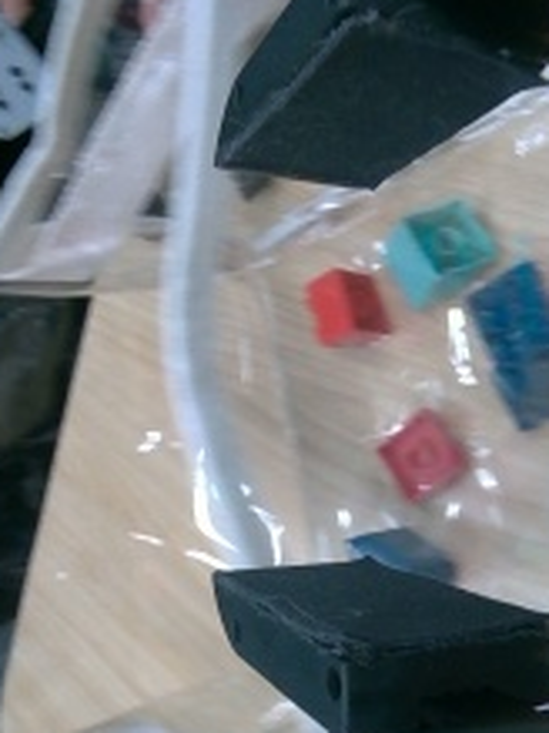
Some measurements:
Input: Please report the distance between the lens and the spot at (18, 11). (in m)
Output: 0.336 meters.
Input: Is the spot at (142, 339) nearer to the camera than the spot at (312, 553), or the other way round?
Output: The spot at (312, 553).
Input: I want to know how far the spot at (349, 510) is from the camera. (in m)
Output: 0.360 meters.
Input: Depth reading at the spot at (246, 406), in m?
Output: 0.410 meters.
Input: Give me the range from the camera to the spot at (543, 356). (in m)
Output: 0.296 meters.
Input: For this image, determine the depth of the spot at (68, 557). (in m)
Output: 0.518 meters.
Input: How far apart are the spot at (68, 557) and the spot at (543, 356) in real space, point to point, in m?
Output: 0.369 meters.
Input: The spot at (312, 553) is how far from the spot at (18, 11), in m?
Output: 0.290 meters.
